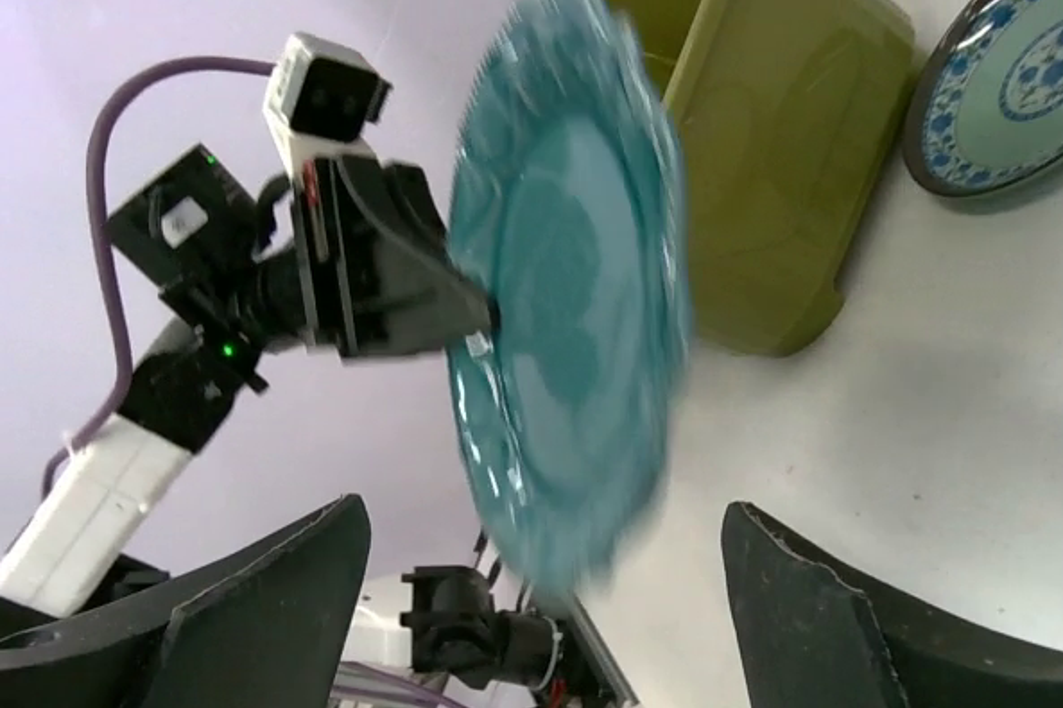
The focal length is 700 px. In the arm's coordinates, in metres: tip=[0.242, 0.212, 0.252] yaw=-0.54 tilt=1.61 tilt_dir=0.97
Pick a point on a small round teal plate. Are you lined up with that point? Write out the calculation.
Small round teal plate: at (1033, 74)
Going straight down, the gripper lands: right of the image
Error right in the image: about 0.106 m, ignoring height (the point only appears left of the landing spot because of the viewpoint)
Error up in the image: about 0.297 m
Image right, in the arm's axes = (cos(yaw), sin(yaw)) = (cos(-0.54), sin(-0.54)) = (0.858, -0.514)
Image up, in the arm's axes = (-sin(yaw), cos(yaw)) = (0.514, 0.858)
Move = error right * image right + error up * image up = 0.106 * (0.858, -0.514) + 0.297 * (0.514, 0.858) = (0.244, 0.200) m
Target = tip + move = (0.242, 0.212) + (0.244, 0.200) = (0.486, 0.412) m
Distance to move = sqrt(0.244^2 + 0.200^2) = 0.315 m
Lined up (within 0.02 m)? 0.315 >= 0.02, so no
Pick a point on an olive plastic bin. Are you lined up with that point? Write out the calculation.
Olive plastic bin: at (786, 88)
Going straight down, the gripper lands: right of the image
Error right in the image: about 0.033 m, ignoring height (the point only appears left of the landing spot because of the viewpoint)
Error up in the image: about 0.315 m
Image right, in the arm's axes = (cos(yaw), sin(yaw)) = (cos(-0.54), sin(-0.54)) = (0.858, -0.514)
Image up, in the arm's axes = (-sin(yaw), cos(yaw)) = (0.514, 0.858)
Move = error right * image right + error up * image up = 0.033 * (0.858, -0.514) + 0.315 * (0.514, 0.858) = (0.190, 0.253) m
Target = tip + move = (0.242, 0.212) + (0.190, 0.253) = (0.432, 0.465) m
Distance to move = sqrt(0.190^2 + 0.253^2) = 0.316 m
Lined up (within 0.02 m)? 0.316 >= 0.02, so no
